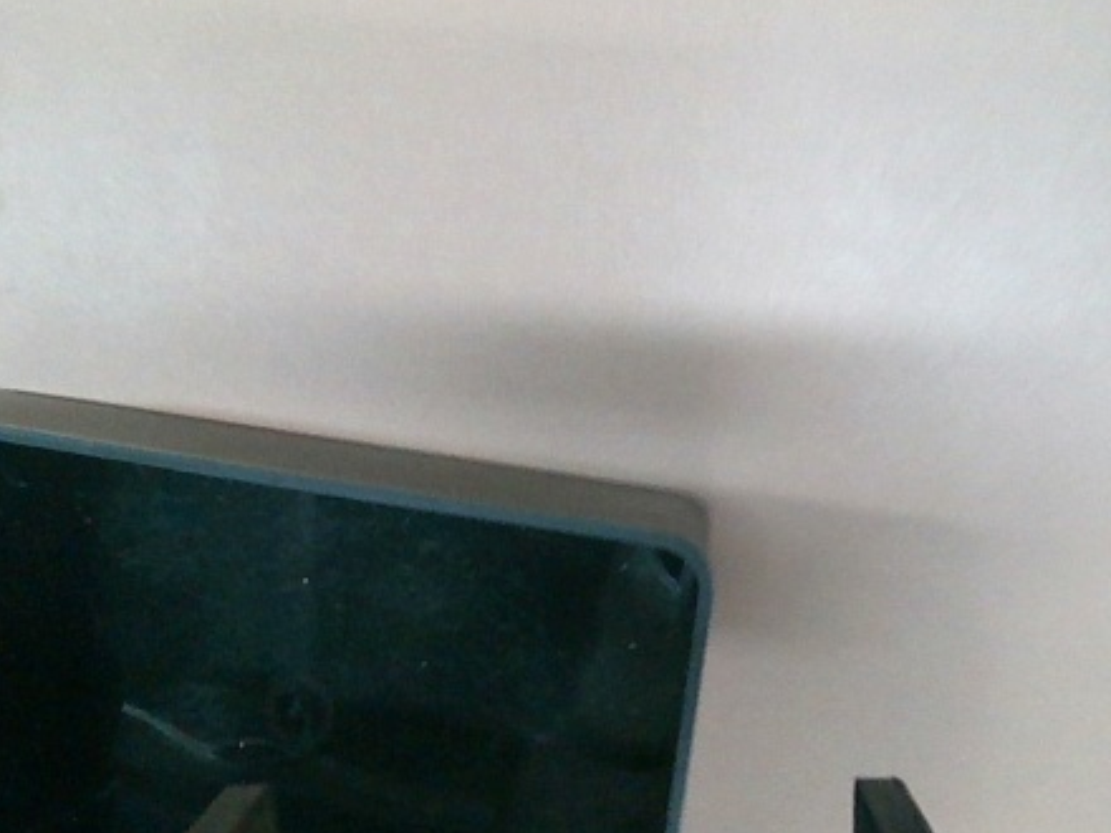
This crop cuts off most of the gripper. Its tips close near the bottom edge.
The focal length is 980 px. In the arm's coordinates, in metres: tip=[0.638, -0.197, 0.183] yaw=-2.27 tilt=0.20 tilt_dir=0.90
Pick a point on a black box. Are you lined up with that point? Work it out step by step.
Black box: pixel (97, 614)
Where the gripper would land: (702, 541)
Error right in the picture ≈ -0.249 m
Error up in the picture ≈ -0.038 m
Picture right, in the arm's axes = (cos(yaw), sin(yaw)) = (cos(-2.27), sin(-2.27)) = (-0.644, -0.765)
Picture up, in the arm's axes = (-sin(yaw), cos(yaw)) = (0.765, -0.644)
Move = error right * picture right + error up * picture up = -0.249 * (-0.644, -0.765) + (-0.038) * (0.765, -0.644) = (0.131, 0.215) m
Goal = tip + move = (0.638, -0.197) + (0.131, 0.215) = (0.769, 0.018) m
Distance to move = sqrt(0.131^2 + 0.215^2) = 0.252 m
Lined up (within 0.02 m)? 0.252 >= 0.02, so no
